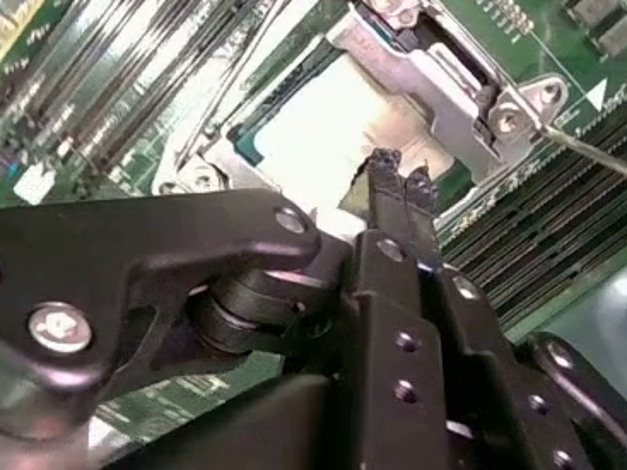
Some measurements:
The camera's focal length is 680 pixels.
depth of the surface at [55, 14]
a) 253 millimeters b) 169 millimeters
b) 169 millimeters
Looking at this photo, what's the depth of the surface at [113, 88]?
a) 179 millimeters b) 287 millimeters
a) 179 millimeters
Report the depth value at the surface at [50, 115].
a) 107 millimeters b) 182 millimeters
b) 182 millimeters
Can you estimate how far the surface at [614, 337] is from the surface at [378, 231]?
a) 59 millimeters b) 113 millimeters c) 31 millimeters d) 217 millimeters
b) 113 millimeters
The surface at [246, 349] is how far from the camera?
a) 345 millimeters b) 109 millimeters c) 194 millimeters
b) 109 millimeters
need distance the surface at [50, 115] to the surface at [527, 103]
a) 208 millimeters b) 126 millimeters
b) 126 millimeters
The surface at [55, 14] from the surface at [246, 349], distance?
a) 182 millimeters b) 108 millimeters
b) 108 millimeters
